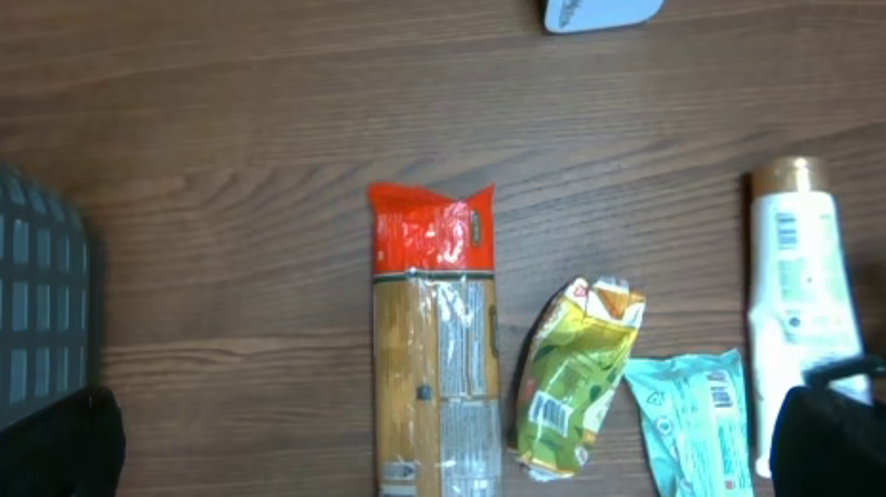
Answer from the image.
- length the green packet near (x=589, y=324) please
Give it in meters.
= 0.134
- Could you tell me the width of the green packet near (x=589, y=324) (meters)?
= 0.059
